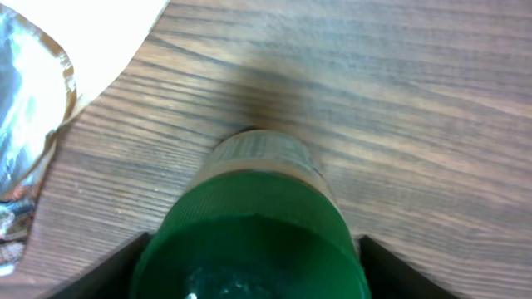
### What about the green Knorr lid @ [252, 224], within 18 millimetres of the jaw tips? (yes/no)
No

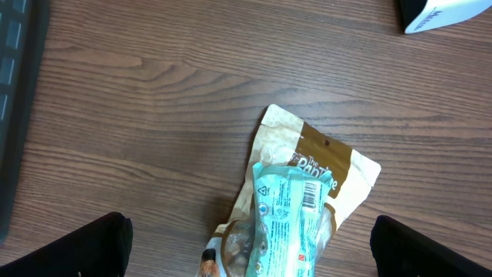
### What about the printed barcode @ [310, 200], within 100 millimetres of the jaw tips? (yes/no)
No

